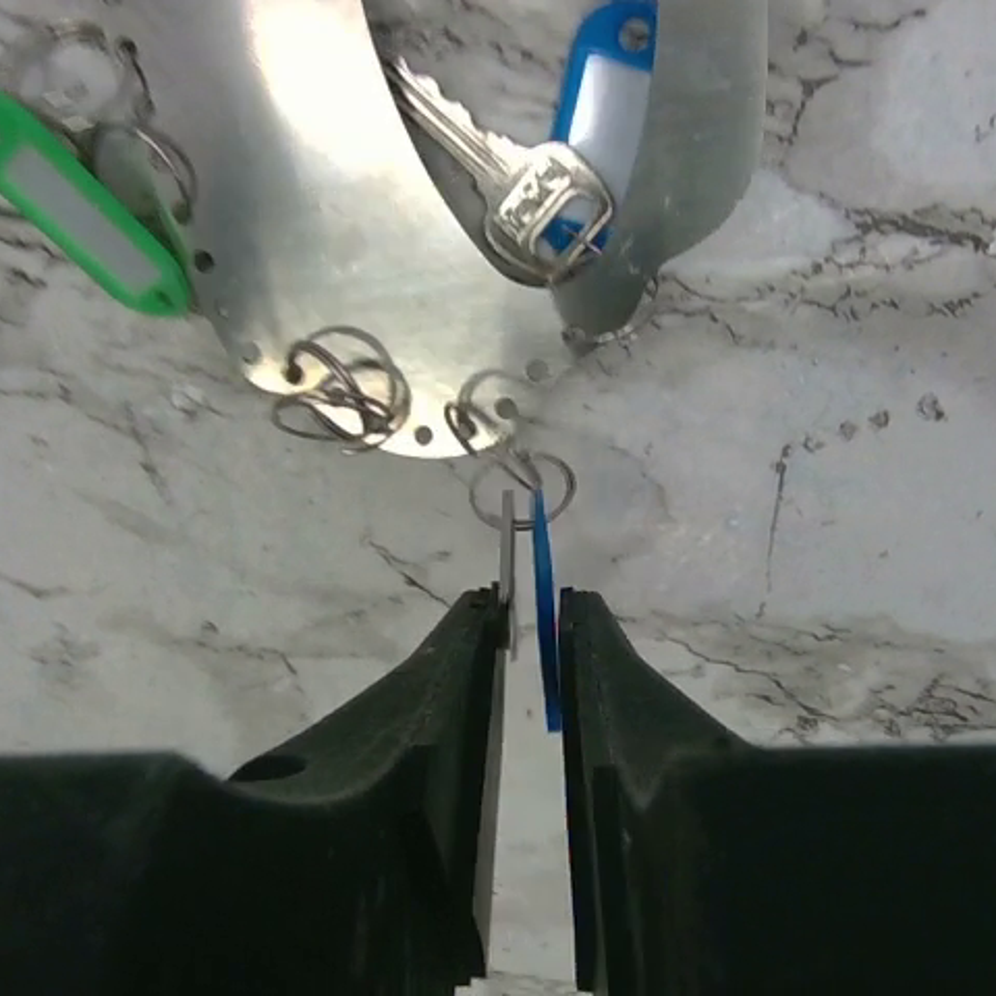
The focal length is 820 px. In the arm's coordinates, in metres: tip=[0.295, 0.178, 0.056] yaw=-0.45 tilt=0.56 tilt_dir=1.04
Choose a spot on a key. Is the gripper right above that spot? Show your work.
Key: pixel (534, 185)
Going straight down, the gripper lands at: (533, 534)
Gap right in the image ≈ 0.002 m
Gap up in the image ≈ 0.076 m
Image right, in the arm's axes = (cos(yaw), sin(yaw)) = (cos(-0.45), sin(-0.45)) = (0.900, -0.435)
Image up, in the arm's axes = (-sin(yaw), cos(yaw)) = (0.435, 0.900)
Move = gap right * image right + gap up * image up = 0.002 * (0.900, -0.435) + 0.076 * (0.435, 0.900) = (0.035, 0.068) m
Goal = tip + move = (0.295, 0.178) + (0.035, 0.068) = (0.330, 0.246) m
Length of the move = sqrt(0.035^2 + 0.068^2) = 0.076 m
Lined up (within 0.02 m)? 0.076 >= 0.02, so no
